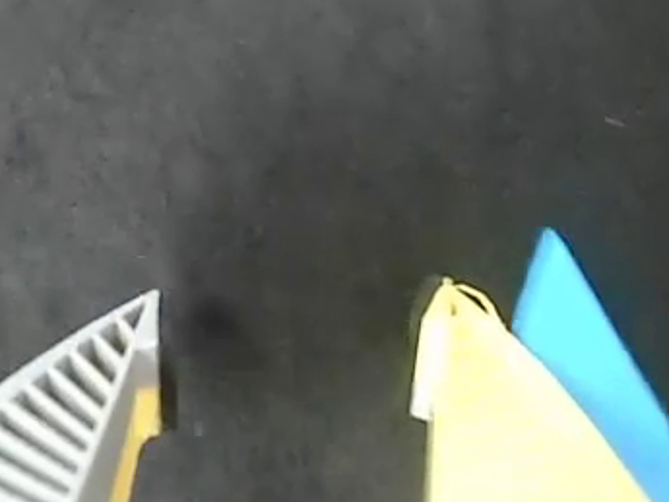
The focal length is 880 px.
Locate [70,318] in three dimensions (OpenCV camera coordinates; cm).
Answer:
(-4.0, 1.1, 13.2)

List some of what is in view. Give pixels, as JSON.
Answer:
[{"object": "blue triangle", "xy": [623, 390]}]

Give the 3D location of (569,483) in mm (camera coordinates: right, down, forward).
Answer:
(23, 23, 95)

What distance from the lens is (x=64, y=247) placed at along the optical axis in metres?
0.129

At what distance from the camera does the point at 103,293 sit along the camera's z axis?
0.428ft

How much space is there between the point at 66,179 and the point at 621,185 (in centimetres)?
7.8

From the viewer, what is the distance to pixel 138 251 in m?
0.129

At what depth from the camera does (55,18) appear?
0.394 feet

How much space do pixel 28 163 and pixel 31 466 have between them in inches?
2.04

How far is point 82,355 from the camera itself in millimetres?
106

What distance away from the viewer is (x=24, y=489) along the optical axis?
87mm

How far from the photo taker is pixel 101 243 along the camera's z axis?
0.129 metres

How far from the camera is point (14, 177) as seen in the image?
126 millimetres
